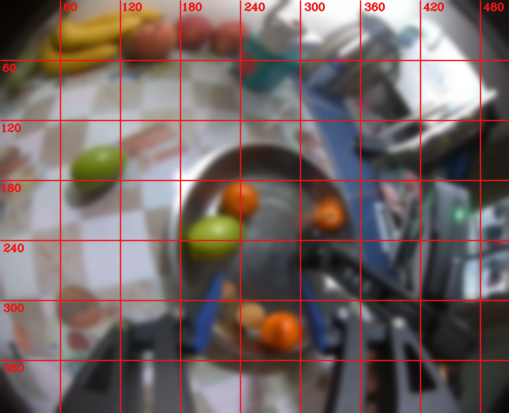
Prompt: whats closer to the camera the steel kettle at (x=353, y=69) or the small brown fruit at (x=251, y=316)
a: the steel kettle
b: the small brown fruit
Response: b

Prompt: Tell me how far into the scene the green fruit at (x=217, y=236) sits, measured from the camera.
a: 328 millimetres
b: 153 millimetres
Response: b

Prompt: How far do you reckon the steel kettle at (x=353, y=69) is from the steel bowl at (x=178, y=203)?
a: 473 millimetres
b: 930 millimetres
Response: a

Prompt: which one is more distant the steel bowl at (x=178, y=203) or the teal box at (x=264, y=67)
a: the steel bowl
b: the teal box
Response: b

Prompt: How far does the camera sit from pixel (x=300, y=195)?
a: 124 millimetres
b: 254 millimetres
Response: b

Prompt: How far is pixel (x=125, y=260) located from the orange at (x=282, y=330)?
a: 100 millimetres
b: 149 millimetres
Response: b

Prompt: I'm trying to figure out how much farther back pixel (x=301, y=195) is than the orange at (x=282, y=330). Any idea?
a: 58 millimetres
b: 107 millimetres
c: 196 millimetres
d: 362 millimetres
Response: b

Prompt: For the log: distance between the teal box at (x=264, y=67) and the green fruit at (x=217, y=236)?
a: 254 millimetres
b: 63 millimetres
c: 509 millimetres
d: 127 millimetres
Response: a

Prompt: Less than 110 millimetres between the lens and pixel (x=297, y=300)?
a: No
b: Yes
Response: a

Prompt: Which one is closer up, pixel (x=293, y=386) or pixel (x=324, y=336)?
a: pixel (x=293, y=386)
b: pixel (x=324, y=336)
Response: b

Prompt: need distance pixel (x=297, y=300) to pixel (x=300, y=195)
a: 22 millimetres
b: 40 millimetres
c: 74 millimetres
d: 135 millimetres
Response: d

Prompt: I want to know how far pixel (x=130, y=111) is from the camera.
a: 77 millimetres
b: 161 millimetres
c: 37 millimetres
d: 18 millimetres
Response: b

